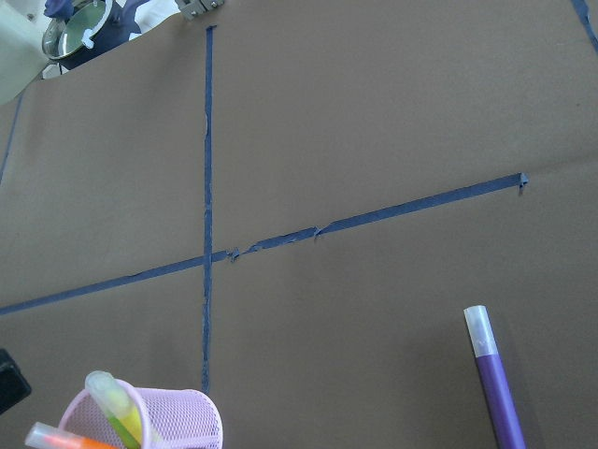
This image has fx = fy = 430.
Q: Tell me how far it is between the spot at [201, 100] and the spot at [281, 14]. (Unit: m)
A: about 0.149 meters
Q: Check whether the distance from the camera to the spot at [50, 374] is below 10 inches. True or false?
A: false
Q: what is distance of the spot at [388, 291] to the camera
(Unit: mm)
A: about 361 millimeters
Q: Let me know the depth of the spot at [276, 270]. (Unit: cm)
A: about 41.3 centimeters
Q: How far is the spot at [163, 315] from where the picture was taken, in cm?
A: about 44.8 centimeters
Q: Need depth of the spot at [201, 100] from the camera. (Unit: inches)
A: about 21.7 inches
